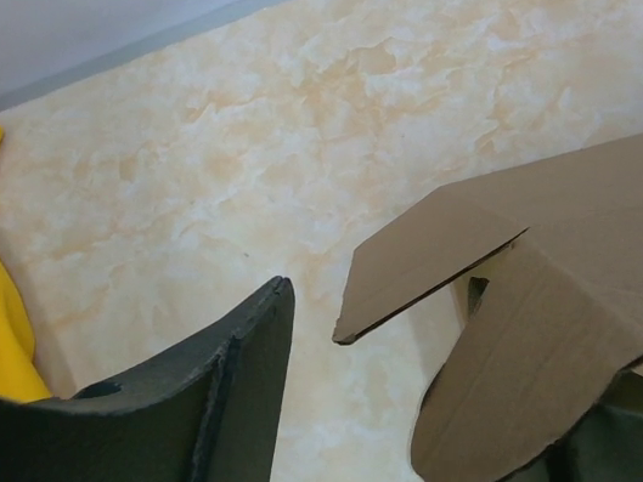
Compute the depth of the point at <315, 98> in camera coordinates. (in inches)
15.3
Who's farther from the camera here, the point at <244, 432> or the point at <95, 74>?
point at <95, 74>
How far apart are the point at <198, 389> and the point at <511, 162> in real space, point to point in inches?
12.4
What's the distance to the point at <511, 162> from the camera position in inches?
13.6
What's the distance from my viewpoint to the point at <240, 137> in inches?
15.5
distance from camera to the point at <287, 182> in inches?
14.9
